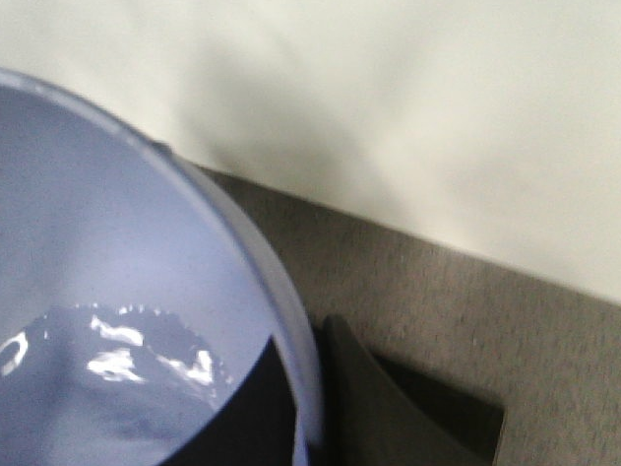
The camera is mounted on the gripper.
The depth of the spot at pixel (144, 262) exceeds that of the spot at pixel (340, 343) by 0.053 metres.
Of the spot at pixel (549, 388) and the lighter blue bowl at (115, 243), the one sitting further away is the spot at pixel (549, 388).
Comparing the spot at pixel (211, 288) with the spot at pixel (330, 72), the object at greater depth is the spot at pixel (330, 72).
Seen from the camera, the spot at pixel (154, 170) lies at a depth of 0.128 metres.
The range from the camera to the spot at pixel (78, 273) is 0.157 metres.
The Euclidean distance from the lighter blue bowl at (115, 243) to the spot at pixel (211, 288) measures 0.035 metres.
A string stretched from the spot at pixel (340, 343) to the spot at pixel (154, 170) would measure 0.068 metres.
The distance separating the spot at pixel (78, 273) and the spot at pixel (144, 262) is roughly 0.024 metres.
